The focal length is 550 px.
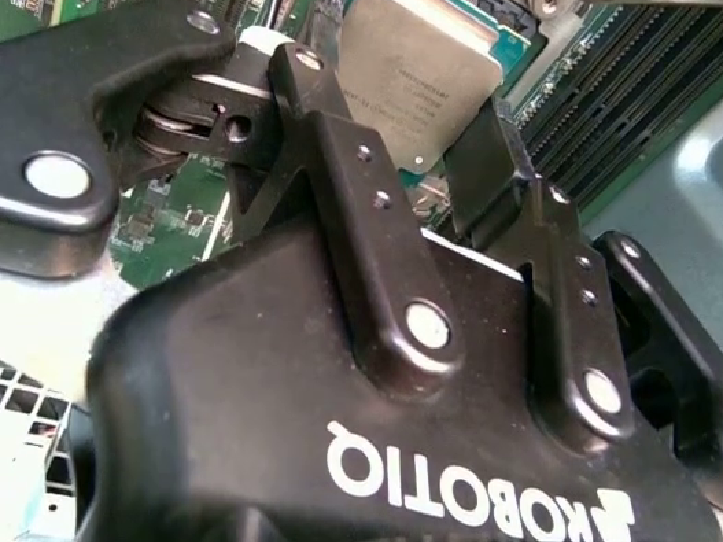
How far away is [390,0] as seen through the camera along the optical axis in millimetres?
119

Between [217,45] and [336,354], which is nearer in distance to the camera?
[336,354]

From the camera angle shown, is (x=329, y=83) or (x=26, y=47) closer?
(x=26, y=47)

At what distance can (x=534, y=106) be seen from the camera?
6.34 inches

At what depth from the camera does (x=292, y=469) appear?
50mm

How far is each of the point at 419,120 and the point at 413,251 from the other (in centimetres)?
7.8

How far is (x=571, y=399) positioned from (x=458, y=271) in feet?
0.083

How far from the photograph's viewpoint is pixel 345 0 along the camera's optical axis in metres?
0.134

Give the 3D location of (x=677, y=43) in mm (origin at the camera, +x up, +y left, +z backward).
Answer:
(62, -86, -149)

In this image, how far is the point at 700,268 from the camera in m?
0.154

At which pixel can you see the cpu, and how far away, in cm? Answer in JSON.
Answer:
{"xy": [421, 67], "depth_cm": 13.0}

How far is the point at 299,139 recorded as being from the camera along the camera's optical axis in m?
0.086

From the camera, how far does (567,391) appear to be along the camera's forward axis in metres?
0.068

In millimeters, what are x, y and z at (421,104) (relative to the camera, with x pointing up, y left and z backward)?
(42, -15, -136)

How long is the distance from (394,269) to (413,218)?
13 mm

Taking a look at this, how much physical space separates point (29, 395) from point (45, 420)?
0.048 feet

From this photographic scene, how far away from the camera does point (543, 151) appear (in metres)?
0.170

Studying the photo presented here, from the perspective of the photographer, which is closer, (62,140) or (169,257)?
(62,140)
